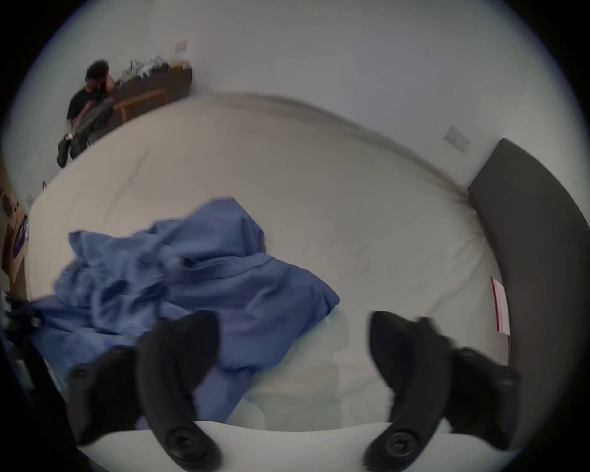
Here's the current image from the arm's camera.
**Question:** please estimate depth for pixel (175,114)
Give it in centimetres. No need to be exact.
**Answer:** 60 cm

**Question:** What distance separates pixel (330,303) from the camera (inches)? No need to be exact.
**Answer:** 8 in

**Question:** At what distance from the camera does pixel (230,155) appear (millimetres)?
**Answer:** 404 mm

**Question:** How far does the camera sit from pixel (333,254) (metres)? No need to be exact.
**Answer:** 0.28 m

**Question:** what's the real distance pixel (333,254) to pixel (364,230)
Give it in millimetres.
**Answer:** 96 mm

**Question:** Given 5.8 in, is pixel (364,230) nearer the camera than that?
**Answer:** no

